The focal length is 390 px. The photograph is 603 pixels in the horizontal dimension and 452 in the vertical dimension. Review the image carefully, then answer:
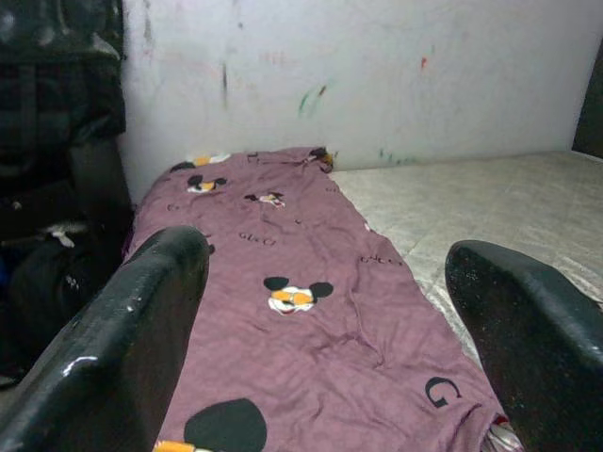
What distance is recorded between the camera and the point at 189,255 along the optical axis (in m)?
0.09

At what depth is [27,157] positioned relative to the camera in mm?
932

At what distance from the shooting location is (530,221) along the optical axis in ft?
3.41

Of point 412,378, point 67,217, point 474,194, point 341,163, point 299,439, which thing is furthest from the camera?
point 341,163

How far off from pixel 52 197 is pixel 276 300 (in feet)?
2.29

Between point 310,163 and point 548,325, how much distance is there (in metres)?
1.35

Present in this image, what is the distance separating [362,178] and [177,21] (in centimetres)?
80.2

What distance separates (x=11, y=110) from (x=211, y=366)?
785mm

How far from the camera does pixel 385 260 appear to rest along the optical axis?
33.30 inches

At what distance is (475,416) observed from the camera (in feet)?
1.27

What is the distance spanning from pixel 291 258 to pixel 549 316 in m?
0.80

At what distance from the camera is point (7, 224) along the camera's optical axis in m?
0.99

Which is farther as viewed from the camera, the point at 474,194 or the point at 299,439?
the point at 474,194

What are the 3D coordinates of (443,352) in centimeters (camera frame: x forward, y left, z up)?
(56.9, -20.5, -18.9)

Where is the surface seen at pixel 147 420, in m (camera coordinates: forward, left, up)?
(0.069, 0.028, -0.035)

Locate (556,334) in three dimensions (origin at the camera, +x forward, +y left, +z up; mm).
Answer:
(63, -42, -18)

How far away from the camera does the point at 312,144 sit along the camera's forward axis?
1450mm

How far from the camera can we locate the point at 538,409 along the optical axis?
6.8 centimetres

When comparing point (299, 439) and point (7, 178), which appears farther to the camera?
point (7, 178)

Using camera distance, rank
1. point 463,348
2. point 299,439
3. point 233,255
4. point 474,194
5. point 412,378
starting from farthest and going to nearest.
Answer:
1. point 474,194
2. point 233,255
3. point 463,348
4. point 412,378
5. point 299,439

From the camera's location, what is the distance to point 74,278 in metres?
1.02

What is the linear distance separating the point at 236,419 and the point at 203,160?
102.3 cm

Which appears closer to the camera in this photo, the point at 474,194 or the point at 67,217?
the point at 67,217
